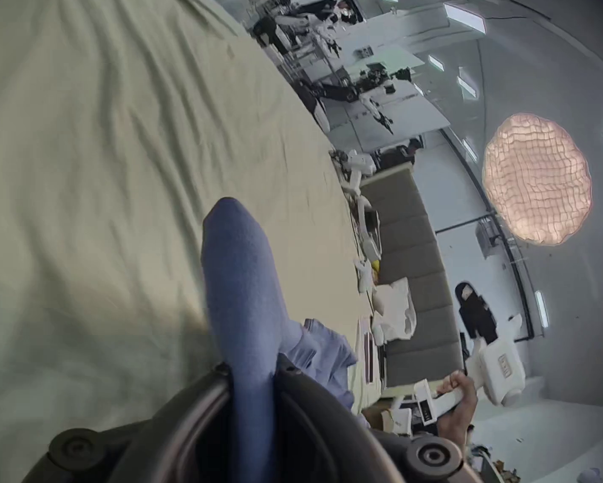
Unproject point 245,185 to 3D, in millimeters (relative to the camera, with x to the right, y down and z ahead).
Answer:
(-77, -80, 325)

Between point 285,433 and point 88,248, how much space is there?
0.161 meters

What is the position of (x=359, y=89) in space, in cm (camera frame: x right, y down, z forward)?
(72.1, -172.1, 238.5)

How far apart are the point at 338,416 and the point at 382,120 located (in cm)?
303.2

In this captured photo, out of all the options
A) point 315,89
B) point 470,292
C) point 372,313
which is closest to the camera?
point 470,292

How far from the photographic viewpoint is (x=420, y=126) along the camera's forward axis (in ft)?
8.649

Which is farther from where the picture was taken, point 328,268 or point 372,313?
point 372,313

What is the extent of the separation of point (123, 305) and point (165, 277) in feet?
0.150

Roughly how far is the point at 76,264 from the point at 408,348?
3.771ft

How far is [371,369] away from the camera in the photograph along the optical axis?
704 millimetres

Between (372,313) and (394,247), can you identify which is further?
(394,247)

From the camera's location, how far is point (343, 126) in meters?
3.475

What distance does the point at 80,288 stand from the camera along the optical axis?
105 mm

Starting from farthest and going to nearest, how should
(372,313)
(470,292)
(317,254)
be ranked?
(372,313), (317,254), (470,292)

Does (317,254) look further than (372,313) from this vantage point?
No

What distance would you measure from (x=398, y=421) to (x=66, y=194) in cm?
248.1

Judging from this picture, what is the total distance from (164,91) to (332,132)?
12.087ft

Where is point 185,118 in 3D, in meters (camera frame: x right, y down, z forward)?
(-0.133, -0.151, 0.242)

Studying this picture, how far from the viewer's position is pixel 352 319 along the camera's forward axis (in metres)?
0.631

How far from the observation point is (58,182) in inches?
4.01

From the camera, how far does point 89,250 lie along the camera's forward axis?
0.117 metres

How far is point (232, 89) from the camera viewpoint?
1.248ft

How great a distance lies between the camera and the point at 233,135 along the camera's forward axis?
1.098ft
